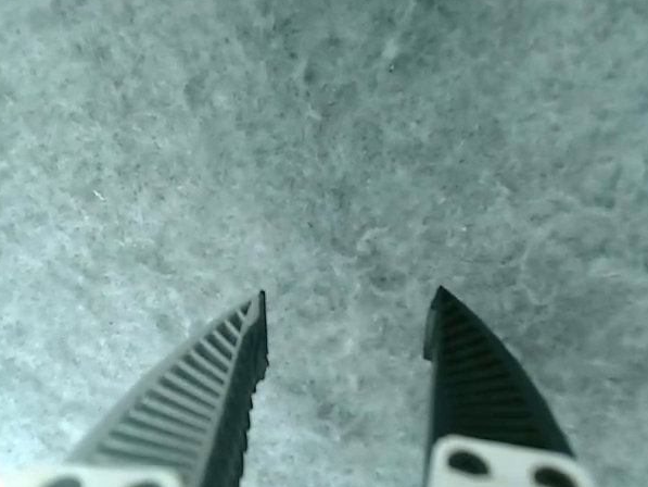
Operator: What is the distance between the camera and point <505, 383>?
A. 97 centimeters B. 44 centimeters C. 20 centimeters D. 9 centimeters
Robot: D
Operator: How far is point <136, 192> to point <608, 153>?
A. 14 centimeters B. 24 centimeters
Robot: A
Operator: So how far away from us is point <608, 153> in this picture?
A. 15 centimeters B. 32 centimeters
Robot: A
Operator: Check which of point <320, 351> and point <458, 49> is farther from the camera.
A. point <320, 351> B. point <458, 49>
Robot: A
